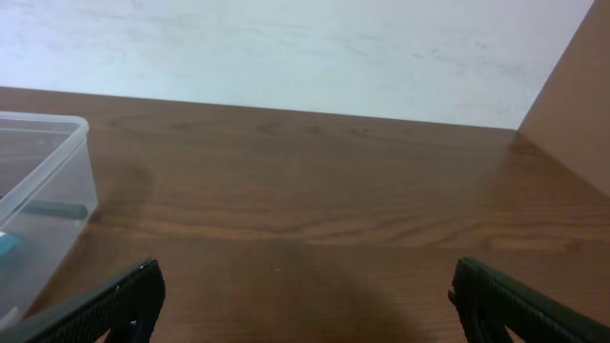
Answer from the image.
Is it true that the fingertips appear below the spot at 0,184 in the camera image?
Yes
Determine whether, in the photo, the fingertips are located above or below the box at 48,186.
Below
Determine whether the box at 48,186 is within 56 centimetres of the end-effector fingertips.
Yes
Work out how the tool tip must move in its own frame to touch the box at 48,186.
Left by 19.8 centimetres, down by 3.9 centimetres and forward by 13.8 centimetres
